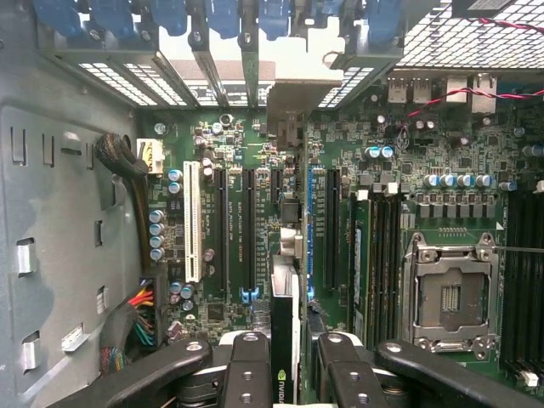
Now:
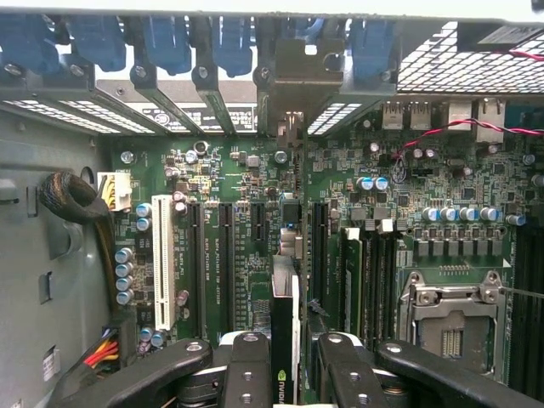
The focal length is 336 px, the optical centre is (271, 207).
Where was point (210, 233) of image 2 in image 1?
[233, 197]
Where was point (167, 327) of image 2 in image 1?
[196, 280]
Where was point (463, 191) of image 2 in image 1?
[460, 160]
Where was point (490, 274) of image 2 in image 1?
[485, 236]
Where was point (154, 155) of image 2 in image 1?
[184, 127]
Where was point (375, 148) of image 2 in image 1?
[381, 120]
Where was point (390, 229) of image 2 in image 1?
[395, 191]
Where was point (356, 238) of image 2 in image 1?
[365, 198]
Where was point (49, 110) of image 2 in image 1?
[109, 76]
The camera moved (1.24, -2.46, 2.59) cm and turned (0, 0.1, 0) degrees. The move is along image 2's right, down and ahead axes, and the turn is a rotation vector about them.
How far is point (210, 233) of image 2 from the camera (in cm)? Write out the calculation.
In image 1: (233, 197)
Lens distortion: small
Corrected for the turn = (233, 197) rotated by (0, -0.1, 0) degrees = (232, 197)
Parallax in y = 197 - 233 = -36 px
Pixels from centre = 197 - 207 = -10 px
Depth = (focal length * move down - pixels from centre * move ahead) / parallax = (336 * (-2.46) - (-10) * 2.59) / (-36) = (-826.56 - (-25.9)) / (-36) = -800.66 / (-36) = 22.2 cm
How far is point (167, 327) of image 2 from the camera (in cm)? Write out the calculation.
In image 1: (196, 280)
Lens distortion: small
Corrected for the turn = (196, 280) rotated by (0, -0.1, 0) degrees = (195, 280)
Parallax in y = 280 - 327 = -47 px
Pixels from centre = 280 - 207 = 73 px
Depth = (focal length * move down - pixels from centre * move ahead) / parallax = (336 * (-2.46) - 73 * 2.59) / (-47) = (-826.56 - 189.07) / (-47) = -1015.63 / (-47) = 21.6 cm
